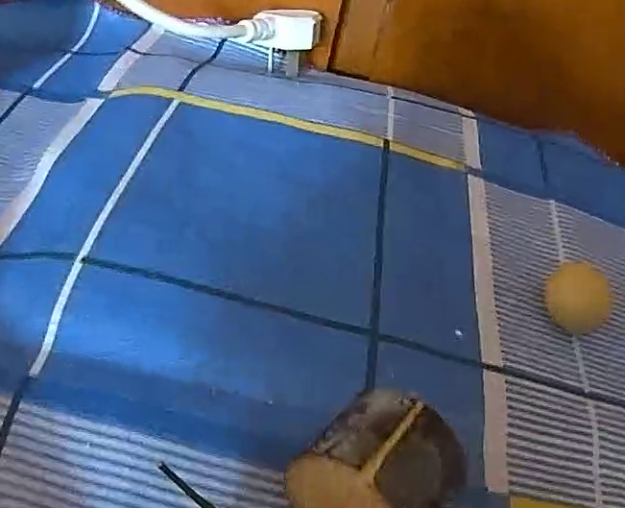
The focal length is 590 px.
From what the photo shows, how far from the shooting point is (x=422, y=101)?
0.984 feet

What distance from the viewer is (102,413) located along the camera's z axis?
142 mm

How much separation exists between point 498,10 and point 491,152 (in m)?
0.086

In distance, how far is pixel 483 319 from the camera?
0.653 ft

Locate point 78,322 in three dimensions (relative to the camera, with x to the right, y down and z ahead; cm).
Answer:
(-6.7, 1.7, 16.0)

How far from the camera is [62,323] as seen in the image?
0.159m

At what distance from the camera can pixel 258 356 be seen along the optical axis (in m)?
0.166

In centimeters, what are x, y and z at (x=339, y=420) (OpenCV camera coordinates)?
(0.6, 3.9, 13.5)

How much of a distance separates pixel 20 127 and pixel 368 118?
15.5 centimetres

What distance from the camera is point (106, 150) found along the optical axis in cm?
22.1

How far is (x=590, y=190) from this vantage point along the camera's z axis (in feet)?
0.902

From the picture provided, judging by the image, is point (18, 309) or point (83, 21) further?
point (83, 21)

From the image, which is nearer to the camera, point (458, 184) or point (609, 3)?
point (458, 184)

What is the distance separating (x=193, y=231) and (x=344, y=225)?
0.055 metres

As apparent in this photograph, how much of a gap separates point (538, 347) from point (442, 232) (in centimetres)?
5.8

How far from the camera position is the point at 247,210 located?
0.209 meters

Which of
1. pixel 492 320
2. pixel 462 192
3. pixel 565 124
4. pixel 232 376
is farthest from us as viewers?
pixel 565 124

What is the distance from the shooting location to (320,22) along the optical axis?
0.970 ft

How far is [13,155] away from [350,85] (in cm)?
16.5

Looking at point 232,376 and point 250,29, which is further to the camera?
point 250,29

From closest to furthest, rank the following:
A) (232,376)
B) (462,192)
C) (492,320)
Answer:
(232,376), (492,320), (462,192)

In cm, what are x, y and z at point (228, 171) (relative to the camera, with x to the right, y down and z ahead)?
(-3.2, -3.2, 22.3)

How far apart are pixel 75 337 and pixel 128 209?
0.056 meters
